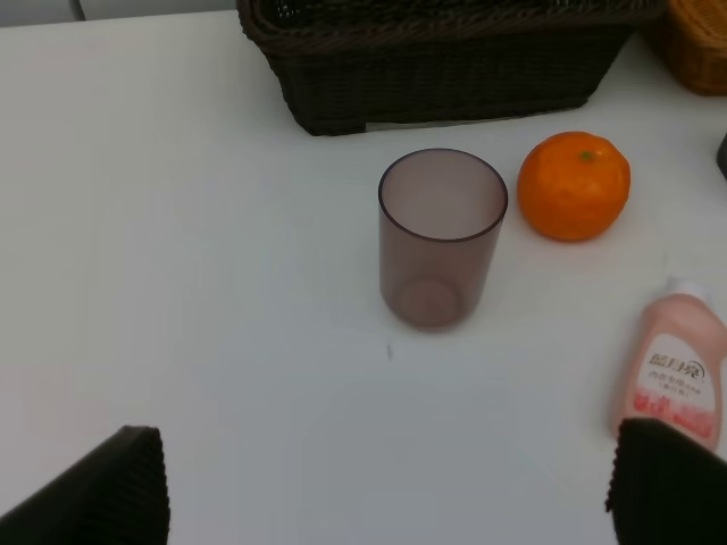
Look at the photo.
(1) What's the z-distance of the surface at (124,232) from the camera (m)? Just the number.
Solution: 0.487
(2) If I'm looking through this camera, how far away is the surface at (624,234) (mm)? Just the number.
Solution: 496
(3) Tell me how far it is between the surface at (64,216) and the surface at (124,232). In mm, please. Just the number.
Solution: 47
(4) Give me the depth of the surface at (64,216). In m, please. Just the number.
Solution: 0.495
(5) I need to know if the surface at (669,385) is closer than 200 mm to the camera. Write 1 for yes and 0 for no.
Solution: 0
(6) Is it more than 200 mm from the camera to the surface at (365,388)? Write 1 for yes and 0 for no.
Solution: 1
